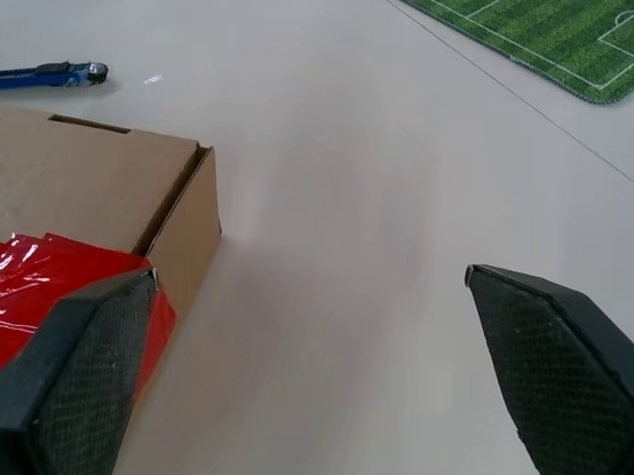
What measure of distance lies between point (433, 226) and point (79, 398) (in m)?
0.184

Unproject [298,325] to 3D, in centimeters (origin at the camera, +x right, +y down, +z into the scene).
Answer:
(-0.8, 3.7, 18.7)

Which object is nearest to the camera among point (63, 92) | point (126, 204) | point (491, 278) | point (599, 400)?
point (599, 400)

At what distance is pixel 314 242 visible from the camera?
21.3 cm

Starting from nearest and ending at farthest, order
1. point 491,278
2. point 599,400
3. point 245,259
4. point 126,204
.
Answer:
point 599,400
point 491,278
point 126,204
point 245,259

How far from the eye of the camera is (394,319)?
189mm

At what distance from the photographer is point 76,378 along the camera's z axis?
0.061m

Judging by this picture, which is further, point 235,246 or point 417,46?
point 417,46

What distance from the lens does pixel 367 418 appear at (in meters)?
0.165

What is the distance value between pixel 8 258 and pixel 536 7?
0.374 metres

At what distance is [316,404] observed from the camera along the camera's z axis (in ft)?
0.552

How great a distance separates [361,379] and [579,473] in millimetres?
111

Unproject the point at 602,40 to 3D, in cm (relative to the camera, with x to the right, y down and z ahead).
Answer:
(19.5, -13.4, 31.6)

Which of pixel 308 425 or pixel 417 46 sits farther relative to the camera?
pixel 417 46

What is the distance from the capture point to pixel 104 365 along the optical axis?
71 millimetres

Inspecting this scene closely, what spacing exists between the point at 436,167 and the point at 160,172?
14.7 cm

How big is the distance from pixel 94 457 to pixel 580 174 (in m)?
0.256

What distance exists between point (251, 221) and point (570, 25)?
0.276 metres

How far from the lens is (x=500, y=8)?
1.113 feet

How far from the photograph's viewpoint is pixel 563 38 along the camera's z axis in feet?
1.040

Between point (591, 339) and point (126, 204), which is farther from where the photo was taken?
point (126, 204)

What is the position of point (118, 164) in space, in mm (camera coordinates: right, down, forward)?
(-71, -26, 158)

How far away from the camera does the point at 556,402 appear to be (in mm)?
72
